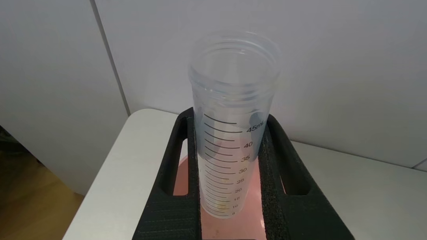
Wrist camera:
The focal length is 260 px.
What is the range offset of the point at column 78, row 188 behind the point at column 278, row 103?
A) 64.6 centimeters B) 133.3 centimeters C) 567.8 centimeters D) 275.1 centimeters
A

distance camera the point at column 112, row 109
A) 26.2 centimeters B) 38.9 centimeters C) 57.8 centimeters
B

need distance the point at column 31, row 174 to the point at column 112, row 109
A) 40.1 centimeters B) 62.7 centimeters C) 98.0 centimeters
C

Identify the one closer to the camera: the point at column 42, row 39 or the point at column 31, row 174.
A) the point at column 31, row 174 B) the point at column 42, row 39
B

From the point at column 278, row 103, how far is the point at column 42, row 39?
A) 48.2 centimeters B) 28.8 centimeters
B

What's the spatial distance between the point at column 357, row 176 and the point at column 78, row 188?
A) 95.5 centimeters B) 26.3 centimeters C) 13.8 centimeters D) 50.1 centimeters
A

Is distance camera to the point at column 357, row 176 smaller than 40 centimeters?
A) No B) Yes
B

